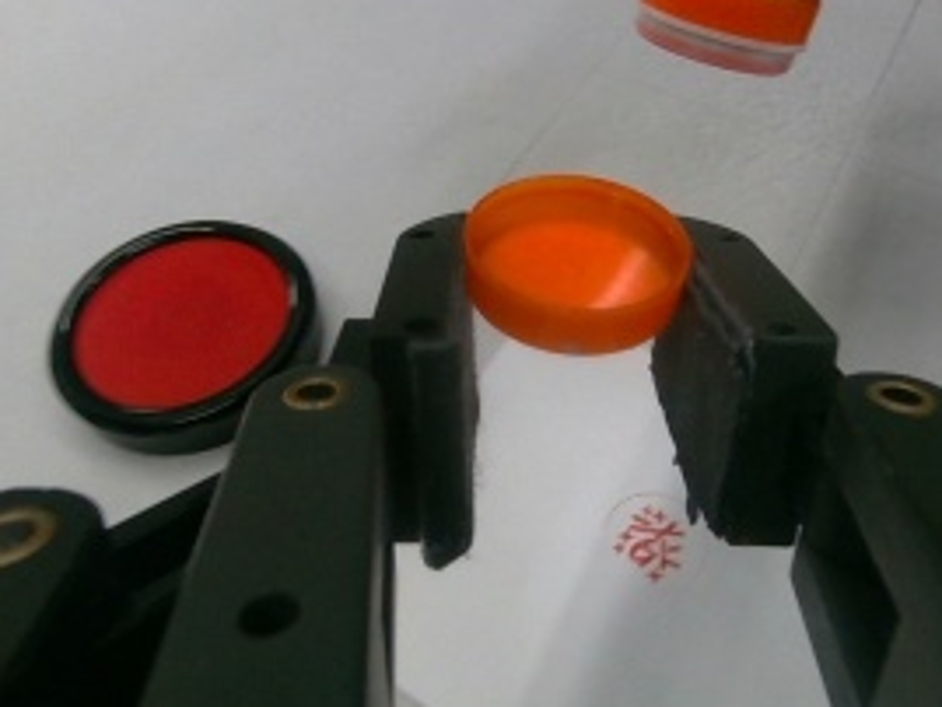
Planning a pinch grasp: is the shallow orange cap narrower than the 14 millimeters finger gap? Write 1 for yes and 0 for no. 0
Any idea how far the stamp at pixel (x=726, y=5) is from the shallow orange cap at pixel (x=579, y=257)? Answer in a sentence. The actual distance between the stamp and the shallow orange cap is close to 47 millimeters.
